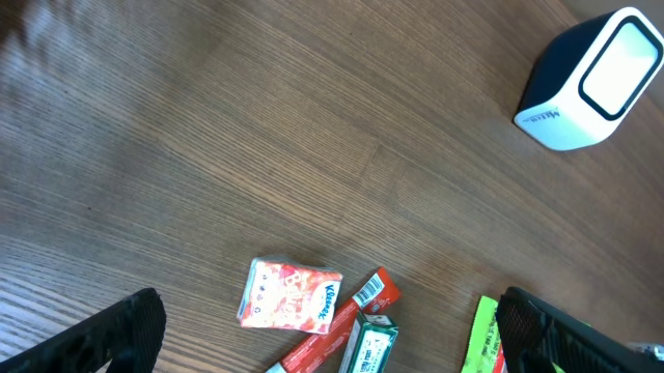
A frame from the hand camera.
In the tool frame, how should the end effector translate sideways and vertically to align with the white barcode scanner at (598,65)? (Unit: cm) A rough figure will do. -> 26 centimetres to the right, then 4 centimetres up
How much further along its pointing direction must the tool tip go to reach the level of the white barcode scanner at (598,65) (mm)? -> 272 millimetres
